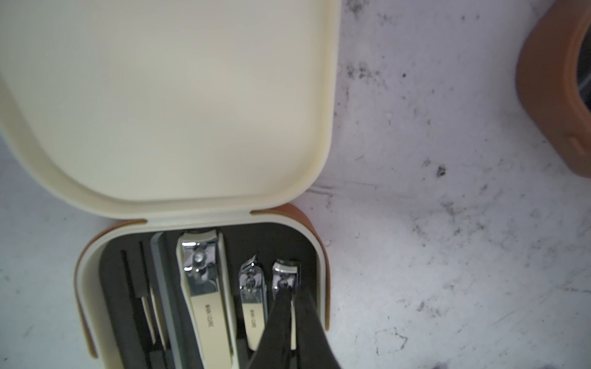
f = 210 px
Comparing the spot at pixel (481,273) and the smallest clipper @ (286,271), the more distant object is the spot at pixel (481,273).
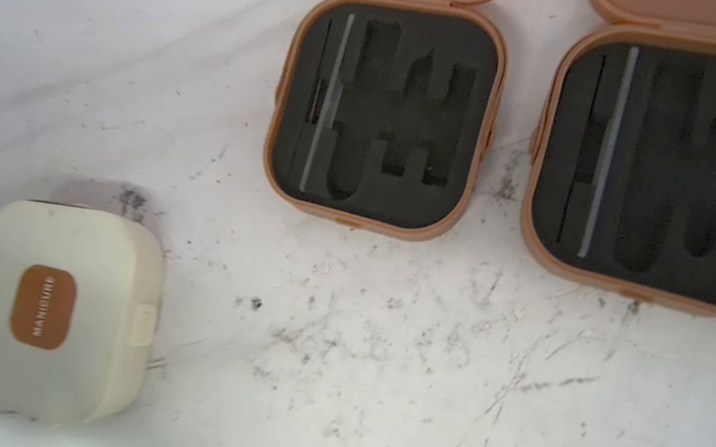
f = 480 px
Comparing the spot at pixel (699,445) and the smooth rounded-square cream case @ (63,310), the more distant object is the smooth rounded-square cream case @ (63,310).
